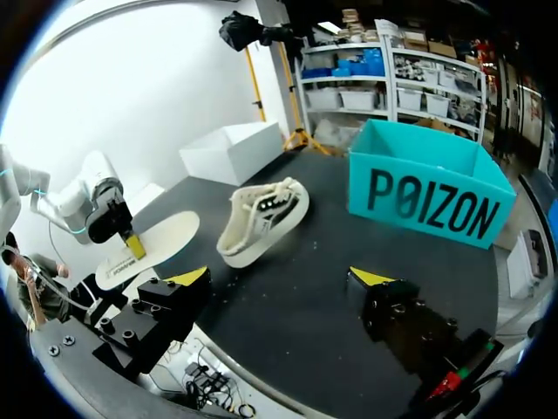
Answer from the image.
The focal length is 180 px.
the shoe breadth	140 mm
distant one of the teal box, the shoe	the shoe
